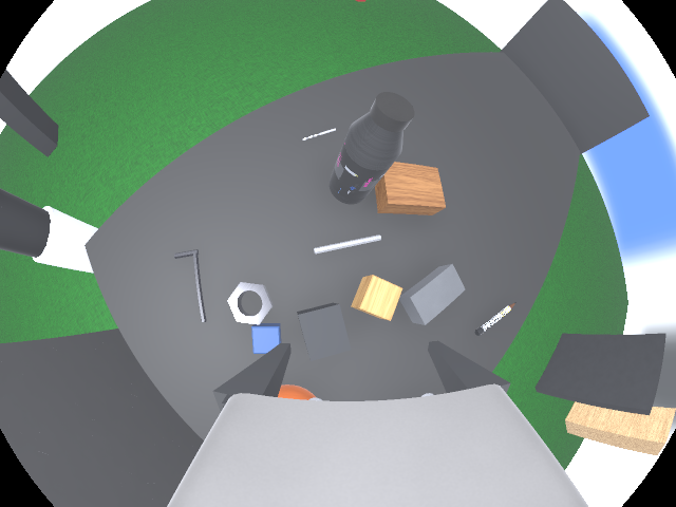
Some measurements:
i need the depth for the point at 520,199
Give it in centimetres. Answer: 34.4 centimetres
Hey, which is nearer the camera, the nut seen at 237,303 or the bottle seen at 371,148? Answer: the bottle
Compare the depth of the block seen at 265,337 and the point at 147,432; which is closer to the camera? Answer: the block seen at 265,337
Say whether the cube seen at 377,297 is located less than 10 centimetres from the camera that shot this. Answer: no
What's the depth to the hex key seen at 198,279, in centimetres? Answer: 21.7 centimetres
